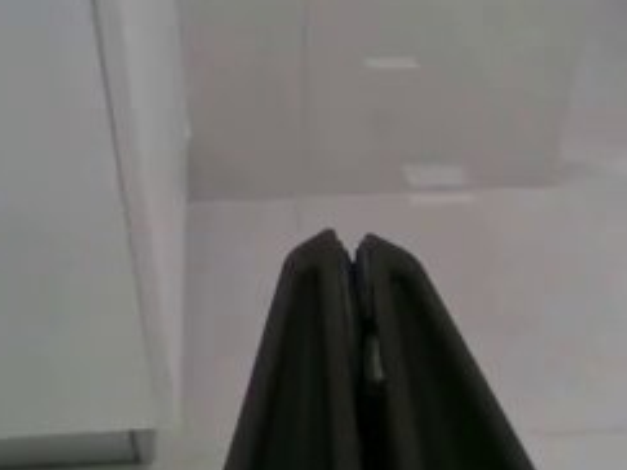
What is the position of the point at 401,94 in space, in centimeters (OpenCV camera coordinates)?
(13.1, -20.8, 128.3)

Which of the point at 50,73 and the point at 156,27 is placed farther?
the point at 156,27

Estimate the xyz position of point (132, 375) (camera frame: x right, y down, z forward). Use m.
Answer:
(-0.163, 0.128, 0.752)

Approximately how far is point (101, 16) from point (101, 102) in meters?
0.06

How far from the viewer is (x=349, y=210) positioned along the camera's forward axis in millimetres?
1211

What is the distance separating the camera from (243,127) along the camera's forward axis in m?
1.30

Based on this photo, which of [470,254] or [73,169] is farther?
[470,254]

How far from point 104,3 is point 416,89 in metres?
0.78

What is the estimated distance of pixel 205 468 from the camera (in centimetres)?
85.7

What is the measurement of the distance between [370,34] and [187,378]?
0.57 meters

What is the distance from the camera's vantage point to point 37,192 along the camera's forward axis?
0.64 metres

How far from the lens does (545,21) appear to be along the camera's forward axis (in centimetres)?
123.7

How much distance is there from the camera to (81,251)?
66.9cm

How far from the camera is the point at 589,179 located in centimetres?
125.6

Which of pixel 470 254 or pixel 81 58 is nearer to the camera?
pixel 81 58

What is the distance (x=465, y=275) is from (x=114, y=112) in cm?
61.9

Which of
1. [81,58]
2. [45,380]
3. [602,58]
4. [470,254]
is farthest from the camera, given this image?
[602,58]

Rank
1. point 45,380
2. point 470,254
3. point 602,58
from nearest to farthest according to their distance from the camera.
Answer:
point 45,380
point 470,254
point 602,58

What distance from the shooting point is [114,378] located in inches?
29.48

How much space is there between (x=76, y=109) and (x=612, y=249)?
31.09 inches

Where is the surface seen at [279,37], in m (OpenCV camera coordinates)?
(-0.048, -0.277, 1.215)

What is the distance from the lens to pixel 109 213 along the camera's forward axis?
2.139 feet

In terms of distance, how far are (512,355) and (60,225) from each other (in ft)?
1.87
